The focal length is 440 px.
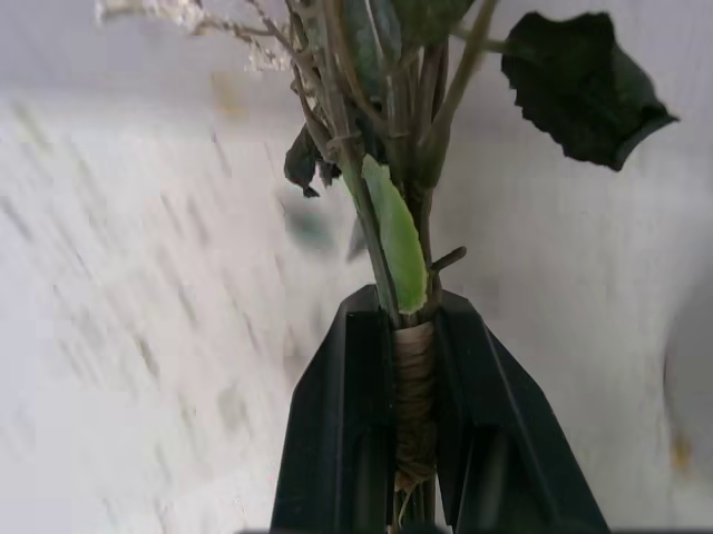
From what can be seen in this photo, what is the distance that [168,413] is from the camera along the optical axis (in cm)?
13.4

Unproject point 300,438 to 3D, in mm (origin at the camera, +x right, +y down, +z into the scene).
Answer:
(-8, 24, 62)

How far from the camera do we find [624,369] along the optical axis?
0.136 meters

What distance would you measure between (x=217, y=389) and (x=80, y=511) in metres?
0.050

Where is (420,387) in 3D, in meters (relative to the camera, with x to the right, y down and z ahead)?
(0.011, 0.020, 0.075)

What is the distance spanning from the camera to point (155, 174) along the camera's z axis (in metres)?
0.165

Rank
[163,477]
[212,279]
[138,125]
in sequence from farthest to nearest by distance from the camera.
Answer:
1. [138,125]
2. [212,279]
3. [163,477]

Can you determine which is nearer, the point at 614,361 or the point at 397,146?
the point at 397,146

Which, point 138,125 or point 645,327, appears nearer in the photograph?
point 645,327

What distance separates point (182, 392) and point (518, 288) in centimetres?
11.4

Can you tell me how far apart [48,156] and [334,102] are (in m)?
0.151

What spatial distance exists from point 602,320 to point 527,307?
0.080 feet

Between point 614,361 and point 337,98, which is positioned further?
point 614,361

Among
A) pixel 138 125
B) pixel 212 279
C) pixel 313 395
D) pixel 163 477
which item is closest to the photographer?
pixel 313 395

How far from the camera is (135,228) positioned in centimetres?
15.7

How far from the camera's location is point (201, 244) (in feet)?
0.506

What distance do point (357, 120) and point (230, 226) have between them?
0.309ft

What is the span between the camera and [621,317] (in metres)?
0.142

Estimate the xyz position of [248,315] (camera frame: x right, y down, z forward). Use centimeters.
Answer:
(-3.6, 1.5, 14.5)

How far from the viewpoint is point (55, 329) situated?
14.4 centimetres

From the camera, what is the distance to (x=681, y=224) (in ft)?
0.501

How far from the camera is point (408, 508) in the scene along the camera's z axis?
77 mm

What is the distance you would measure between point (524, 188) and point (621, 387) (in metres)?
0.073
